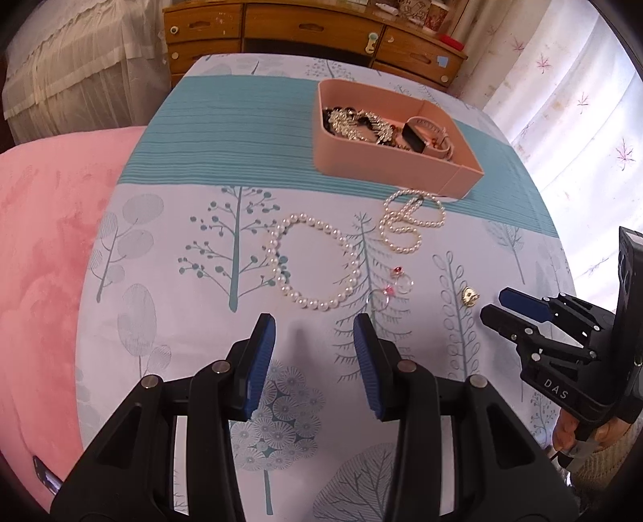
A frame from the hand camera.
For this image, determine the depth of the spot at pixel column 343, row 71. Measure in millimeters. Roughly 350 mm from the viewpoint.
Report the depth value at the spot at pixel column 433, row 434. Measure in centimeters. About 4.6 cm.
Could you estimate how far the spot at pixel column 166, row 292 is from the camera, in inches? Somewhere near 6.0 in.
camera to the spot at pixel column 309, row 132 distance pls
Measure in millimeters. About 248 mm from the camera.
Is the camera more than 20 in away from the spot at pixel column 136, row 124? yes
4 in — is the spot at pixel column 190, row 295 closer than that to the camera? no
